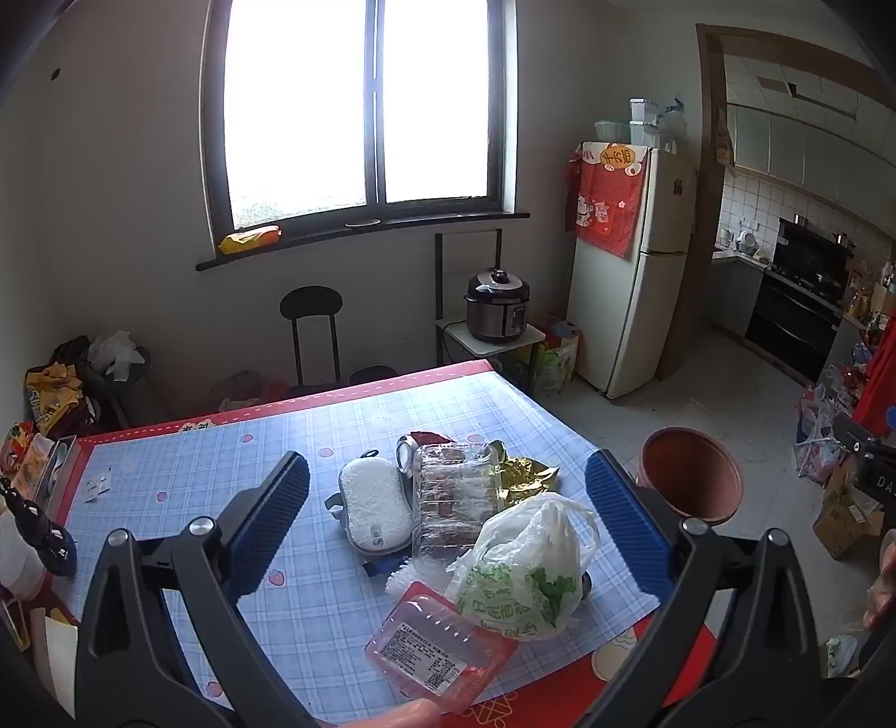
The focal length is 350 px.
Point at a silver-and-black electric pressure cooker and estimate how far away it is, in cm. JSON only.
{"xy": [496, 297], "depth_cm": 136.6}
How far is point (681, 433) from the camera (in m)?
0.625
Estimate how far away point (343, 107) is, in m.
1.134
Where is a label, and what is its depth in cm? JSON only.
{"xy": [409, 651], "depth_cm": 24.5}
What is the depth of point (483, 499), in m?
0.390
